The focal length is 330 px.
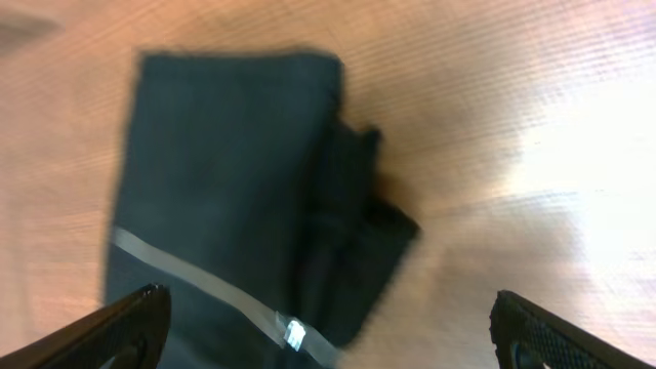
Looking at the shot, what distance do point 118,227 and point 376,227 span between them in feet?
0.49

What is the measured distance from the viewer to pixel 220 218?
160 millimetres

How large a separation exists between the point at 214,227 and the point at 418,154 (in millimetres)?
105

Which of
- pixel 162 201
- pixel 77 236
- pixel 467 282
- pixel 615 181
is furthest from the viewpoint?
pixel 77 236

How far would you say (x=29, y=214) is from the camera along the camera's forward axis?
1.049 feet

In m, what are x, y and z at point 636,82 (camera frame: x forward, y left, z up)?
(0.123, -0.115, 0.039)

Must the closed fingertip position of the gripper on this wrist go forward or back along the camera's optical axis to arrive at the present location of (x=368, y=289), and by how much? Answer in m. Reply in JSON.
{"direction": "forward", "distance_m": 0.064}

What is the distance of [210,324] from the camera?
0.17 metres

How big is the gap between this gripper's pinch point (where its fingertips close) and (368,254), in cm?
6.2

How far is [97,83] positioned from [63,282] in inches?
7.31

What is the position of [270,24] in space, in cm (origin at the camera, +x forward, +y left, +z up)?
(18.9, 3.4, 9.2)

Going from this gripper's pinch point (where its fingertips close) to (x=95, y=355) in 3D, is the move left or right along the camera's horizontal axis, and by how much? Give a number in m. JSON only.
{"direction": "left", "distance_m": 0.047}

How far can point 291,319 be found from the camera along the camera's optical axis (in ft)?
0.51

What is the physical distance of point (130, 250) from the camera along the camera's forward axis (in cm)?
19.0

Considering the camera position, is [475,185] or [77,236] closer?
[475,185]

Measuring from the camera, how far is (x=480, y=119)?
0.15 meters

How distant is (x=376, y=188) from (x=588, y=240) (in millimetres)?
91

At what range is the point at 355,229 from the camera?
5.94 inches

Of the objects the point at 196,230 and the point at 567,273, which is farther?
the point at 196,230

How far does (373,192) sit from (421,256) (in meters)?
0.04

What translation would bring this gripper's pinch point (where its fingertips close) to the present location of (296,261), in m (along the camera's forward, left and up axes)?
(0.054, 0.014, -0.001)

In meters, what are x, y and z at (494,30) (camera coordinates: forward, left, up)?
(0.142, -0.071, 0.067)

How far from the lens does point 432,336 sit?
162 mm

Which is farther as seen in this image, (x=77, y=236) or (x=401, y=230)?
(x=77, y=236)

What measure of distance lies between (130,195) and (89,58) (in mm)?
153

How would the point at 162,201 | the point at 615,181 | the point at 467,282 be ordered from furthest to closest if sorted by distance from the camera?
the point at 162,201, the point at 467,282, the point at 615,181

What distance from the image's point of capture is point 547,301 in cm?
14.0
